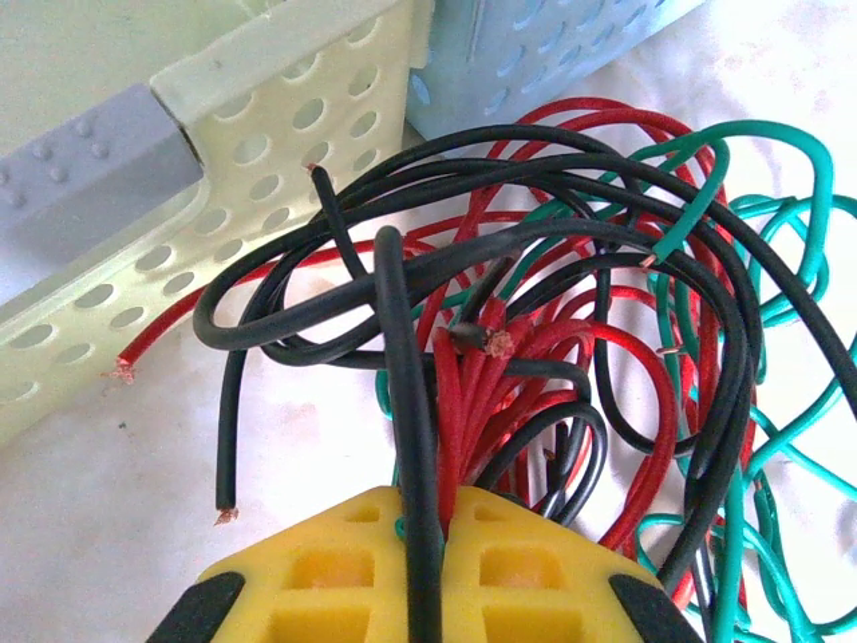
<question>How far apart are the fingertips and the pale yellow perforated basket located at <301, 86>?</question>
<answer>The gap is 8.5 cm.</answer>
<question>How far sideways must you move the gripper to be aligned with the blue basket located at <504, 56>?</question>
<answer>It comes to 2.0 cm to the right.</answer>
<question>How far in the gripper's pointing direction does the blue basket located at <504, 56> lie beyond the fingertips?</question>
<answer>Roughly 8.1 cm.</answer>
